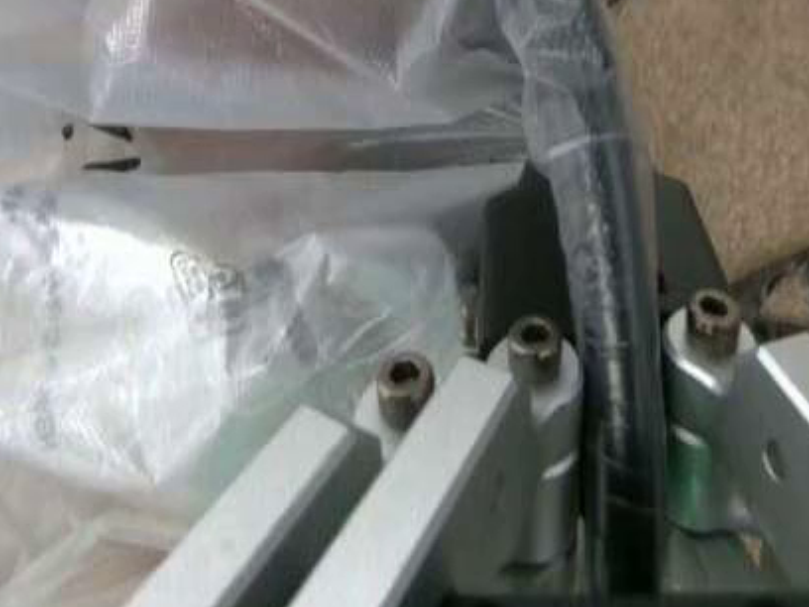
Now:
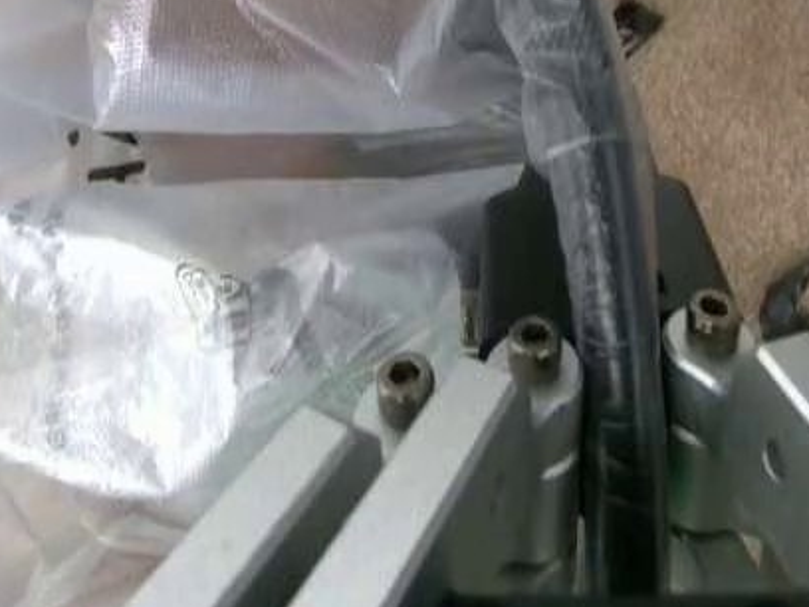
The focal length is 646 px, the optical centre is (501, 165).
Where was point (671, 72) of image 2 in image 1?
[641, 39]
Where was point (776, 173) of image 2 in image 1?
[748, 162]
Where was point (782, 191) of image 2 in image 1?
[753, 183]
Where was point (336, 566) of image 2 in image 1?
on the gripper
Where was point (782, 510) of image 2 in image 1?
on the gripper
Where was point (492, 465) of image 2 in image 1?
on the gripper
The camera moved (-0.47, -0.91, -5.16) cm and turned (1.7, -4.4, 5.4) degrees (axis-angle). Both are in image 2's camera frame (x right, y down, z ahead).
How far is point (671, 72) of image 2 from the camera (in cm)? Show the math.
Match in image 1: (641, 39)
Lens distortion: small, but non-square pixels can throw off triangulation
Depth ~ 48.6 cm
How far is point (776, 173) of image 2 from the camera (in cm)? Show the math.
Match in image 1: (748, 162)
Lens distortion: small
Corrected for the turn = (748, 162) rotated by (-1.7, 4.4, -5.4) degrees = (806, 155)
Parallax in x = 806 - 776 = 30 px
Pixels from centre = 806 - 501 = 305 px
Depth = (focal length * move right - pixels from centre * move ahead) / parallax = (646 * (-0.47) - 305 * (-5.16)) / 30 = (-303.62 - (-1573.8)) / 30 = 1270.18 / 30 = 42.3 cm
